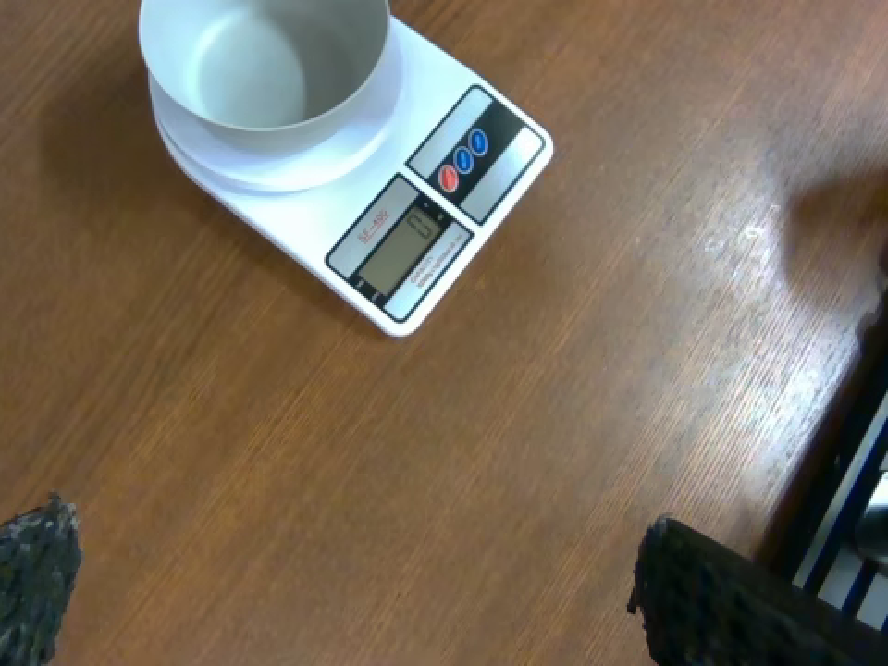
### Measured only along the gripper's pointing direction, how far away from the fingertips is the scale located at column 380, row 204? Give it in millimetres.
I'd say 261mm.

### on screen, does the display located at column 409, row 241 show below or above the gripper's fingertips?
In the photo, the display located at column 409, row 241 is above the gripper's fingertips.

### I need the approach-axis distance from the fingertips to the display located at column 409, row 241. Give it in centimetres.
Approx. 25.1cm.

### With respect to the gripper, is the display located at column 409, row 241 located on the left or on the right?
Hmm, right.

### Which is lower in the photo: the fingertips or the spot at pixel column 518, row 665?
The spot at pixel column 518, row 665 is lower in the photo.

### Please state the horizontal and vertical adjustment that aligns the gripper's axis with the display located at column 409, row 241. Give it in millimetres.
You'd move 23mm to the right and 28mm down.

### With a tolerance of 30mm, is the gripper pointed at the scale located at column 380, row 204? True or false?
true

